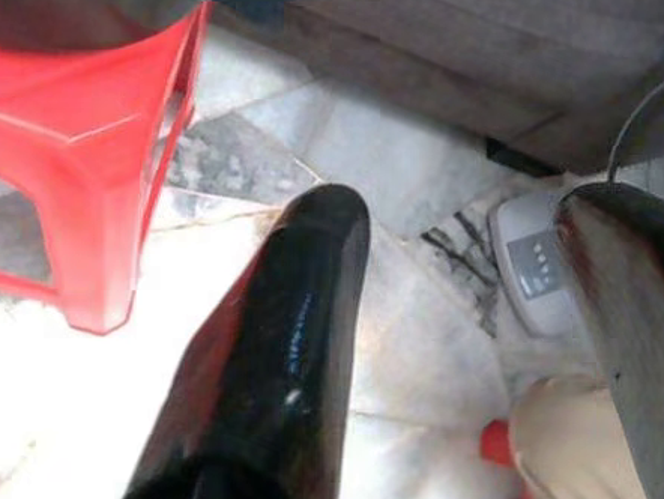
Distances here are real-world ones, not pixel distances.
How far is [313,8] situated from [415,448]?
0.605 m

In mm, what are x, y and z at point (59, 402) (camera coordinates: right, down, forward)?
(-295, 165, 699)

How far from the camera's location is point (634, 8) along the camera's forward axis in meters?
0.654

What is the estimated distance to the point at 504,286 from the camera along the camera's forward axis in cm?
99.3

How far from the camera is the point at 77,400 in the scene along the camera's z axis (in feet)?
2.316

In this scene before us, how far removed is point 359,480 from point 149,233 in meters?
0.423

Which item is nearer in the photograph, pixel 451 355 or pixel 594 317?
pixel 594 317

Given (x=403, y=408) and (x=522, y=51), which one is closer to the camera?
(x=522, y=51)

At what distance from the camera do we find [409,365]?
0.899m

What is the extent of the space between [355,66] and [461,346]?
1.476ft

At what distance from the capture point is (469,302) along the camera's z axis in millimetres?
963

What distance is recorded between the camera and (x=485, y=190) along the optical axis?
1.025m

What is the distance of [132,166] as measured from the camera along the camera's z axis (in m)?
0.369

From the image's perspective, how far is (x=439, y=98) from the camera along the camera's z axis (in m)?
0.845

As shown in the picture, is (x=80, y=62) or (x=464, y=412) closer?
(x=80, y=62)

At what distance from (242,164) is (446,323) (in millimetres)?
389

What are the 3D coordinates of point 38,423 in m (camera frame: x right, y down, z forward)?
(-0.311, 0.184, 0.687)
